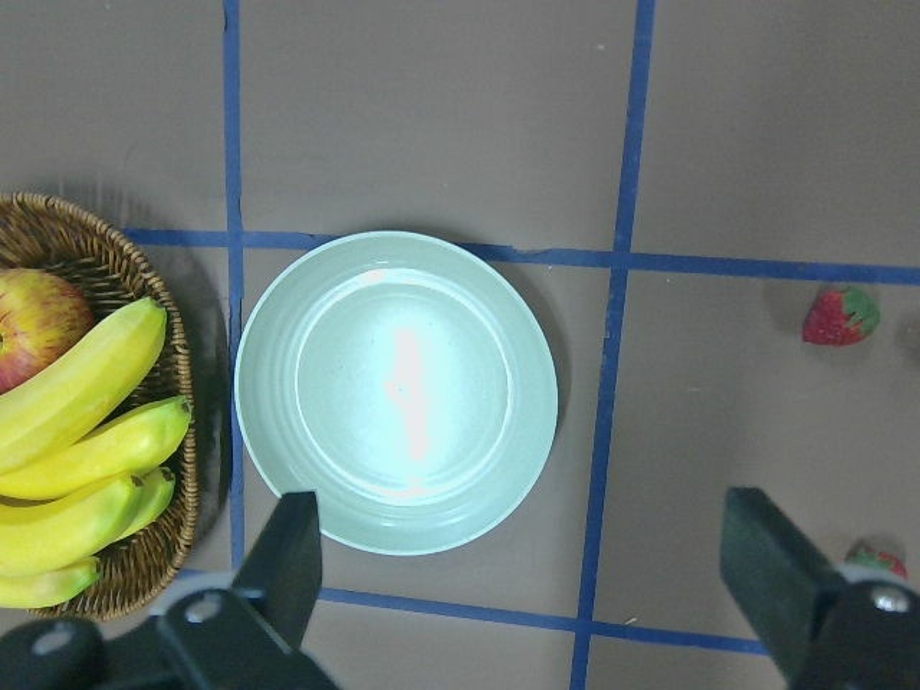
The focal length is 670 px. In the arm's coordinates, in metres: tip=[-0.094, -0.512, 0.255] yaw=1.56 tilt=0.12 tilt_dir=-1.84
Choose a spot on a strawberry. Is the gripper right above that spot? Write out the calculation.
Strawberry: at (841, 316)
Going straight down, the gripper lands at: (548, 340)
Gap right in the picture ≈ 0.154 m
Gap up in the picture ≈ 0.016 m
Picture right, in the arm's axes = (cos(yaw), sin(yaw)) = (cos(1.56), sin(1.56)) = (0.011, 1.000)
Picture up, in the arm's axes = (-sin(yaw), cos(yaw)) = (-1.000, 0.011)
Move = gap right × picture right + gap up × picture up = 0.154 × (0.011, 1.000) + 0.016 × (-1.000, 0.011) = (-0.014, 0.154) m
Target = tip + move = (-0.094, -0.512) + (-0.014, 0.154) = (-0.108, -0.358) m
Length of the move = √((-0.014)² + 0.154²) = 0.155 m
Lined up (within 0.02 m)? 0.155 ≥ 0.02, so no
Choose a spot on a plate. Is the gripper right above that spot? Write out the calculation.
Plate: at (394, 380)
Going straight down, the gripper lands at: (548, 340)
Gap right in the picture ≈ -0.095 m
Gap up in the picture ≈ -0.027 m
Picture right, in the arm's axes = (cos(yaw), sin(yaw)) = (cos(1.56), sin(1.56)) = (0.011, 1.000)
Picture up, in the arm's axes = (-sin(yaw), cos(yaw)) = (-1.000, 0.011)
Move = gap right × picture right + gap up × picture up = -0.095 × (0.011, 1.000) + (-0.027) × (-1.000, 0.011) = (0.026, -0.095) m
Target = tip + move = (-0.094, -0.512) + (0.026, -0.095) = (-0.068, -0.607) m
Length of the move = √(0.026² + (-0.095)²) = 0.098 m
Lined up (within 0.02 m)? 0.098 ≥ 0.02, so no
